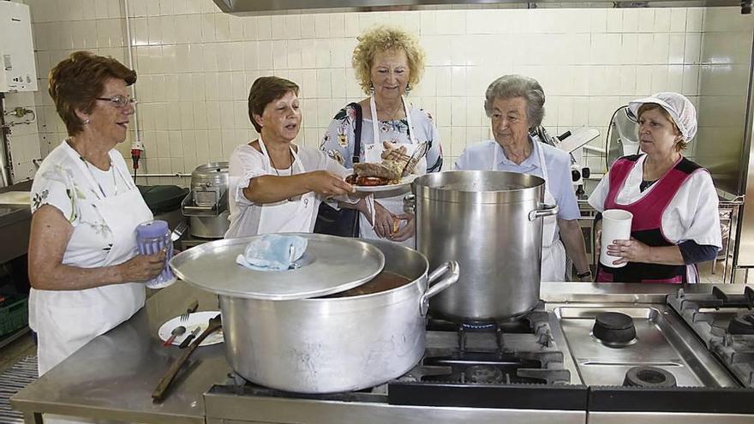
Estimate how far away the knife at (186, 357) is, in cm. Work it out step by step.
Opposite edges: (221, 316), (152, 401)
Actual span parallel to the image plane ≈ 23.5 cm
Span in pixels = sqrt((221 - 152)^2 + (401 - 316)^2) = 109 px
Focal length ≈ 600 px
Distance = focal length * actual span / span in pixels = 600 * 23.5 / 109 = 129.4 cm
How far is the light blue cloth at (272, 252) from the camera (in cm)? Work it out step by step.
Opposite edges: (237, 255), (303, 255)
Actual span parallel to the image plane ≈ 12.9 cm
Span in pixels = 303 - 237 = 66 px
Distance = focal length * actual span / span in pixels = 600 * 12.9 / 66 = 117.3 cm
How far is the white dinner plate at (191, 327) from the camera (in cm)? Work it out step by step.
Opposite edges: (160, 339), (221, 332)
Actual span parallel to the image plane ≈ 16.2 cm
Span in pixels = sqrt((221 - 160)^2 + (339 - 332)^2) = 61 px
Distance = focal length * actual span / span in pixels = 600 * 16.2 / 61 = 159.3 cm
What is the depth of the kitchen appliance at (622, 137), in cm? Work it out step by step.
Opposite edges: (626, 104), (608, 170)
Actual span parallel to the image plane ≈ 41.8 cm
Span in pixels = sqrt((626 - 608)^2 + (170 - 104)^2) = 68 px
Distance = focal length * actual span / span in pixels = 600 * 41.8 / 68 = 368.8 cm
